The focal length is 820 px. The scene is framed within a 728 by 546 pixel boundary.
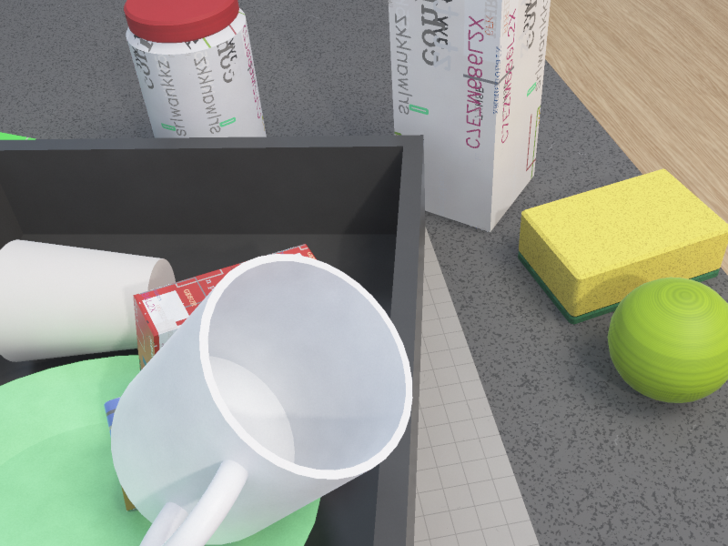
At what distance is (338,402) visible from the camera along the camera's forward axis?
0.346 meters

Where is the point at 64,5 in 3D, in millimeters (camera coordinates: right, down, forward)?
(-323, -288, 881)

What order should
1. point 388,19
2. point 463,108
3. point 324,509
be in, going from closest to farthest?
point 324,509
point 463,108
point 388,19

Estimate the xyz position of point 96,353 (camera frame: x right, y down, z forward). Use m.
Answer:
(-0.162, 0.049, 0.496)

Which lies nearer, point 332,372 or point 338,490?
point 332,372

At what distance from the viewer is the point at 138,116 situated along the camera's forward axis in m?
0.703

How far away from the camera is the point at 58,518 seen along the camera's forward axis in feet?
1.206

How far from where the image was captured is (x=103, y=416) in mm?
428

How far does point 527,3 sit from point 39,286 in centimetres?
32.1

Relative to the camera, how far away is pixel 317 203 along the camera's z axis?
0.547 meters

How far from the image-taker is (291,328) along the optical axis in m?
0.347

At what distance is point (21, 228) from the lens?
22.97 inches

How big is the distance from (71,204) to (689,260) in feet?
1.334

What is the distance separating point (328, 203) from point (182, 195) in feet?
0.324

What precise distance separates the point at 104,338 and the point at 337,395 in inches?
6.82

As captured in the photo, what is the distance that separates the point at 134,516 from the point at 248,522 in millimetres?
85

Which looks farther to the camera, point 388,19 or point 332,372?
point 388,19

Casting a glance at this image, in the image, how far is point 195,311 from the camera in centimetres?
29.1

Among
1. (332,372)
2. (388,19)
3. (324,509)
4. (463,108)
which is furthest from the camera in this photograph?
(388,19)

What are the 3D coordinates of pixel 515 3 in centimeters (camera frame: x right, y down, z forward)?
(8.6, -15.3, 46.3)

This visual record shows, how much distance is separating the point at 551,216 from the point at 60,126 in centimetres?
43.2

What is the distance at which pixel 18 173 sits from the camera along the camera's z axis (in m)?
0.549
